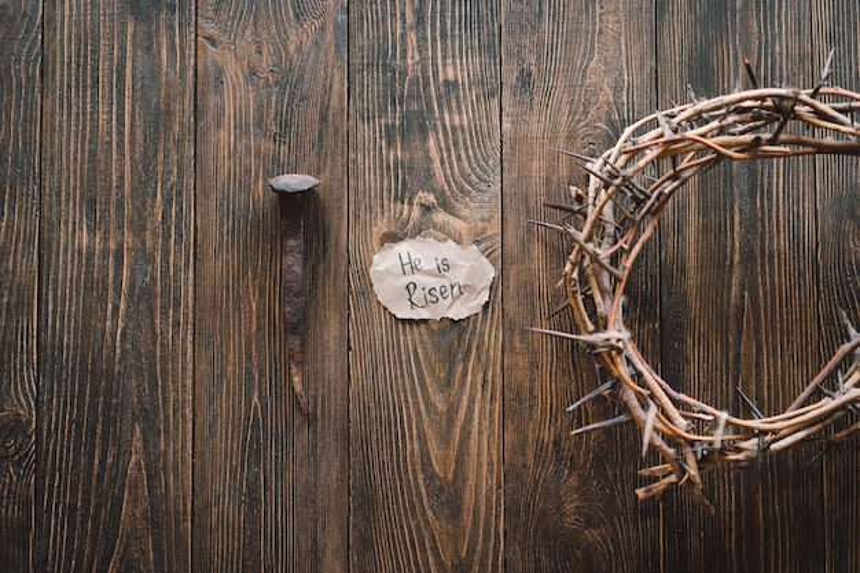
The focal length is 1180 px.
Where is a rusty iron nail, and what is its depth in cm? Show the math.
Position in the image: (294, 270)
Endpoints: (291, 173), (305, 412)
Size in pixels = sqrt((305 - 291)^2 + (412 - 173)^2) = 239 px
Physical size ≈ 14.3 cm
Distance from the camera = focal length * physical size / size in pixels = 1180 * 14.3 / 239 = 70.6 cm
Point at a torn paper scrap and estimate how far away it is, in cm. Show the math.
Position in the image: (432, 279)
Endpoints: (371, 275), (491, 282)
Size in pixels = sqrt((491 - 371)^2 + (282 - 275)^2) = 120 px
Physical size ≈ 7.2 cm
Distance from the camera = focal length * physical size / size in pixels = 1180 * 7.2 / 120 = 70.8 cm
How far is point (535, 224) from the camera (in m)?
0.718
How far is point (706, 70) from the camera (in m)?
0.715
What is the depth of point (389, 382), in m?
0.714
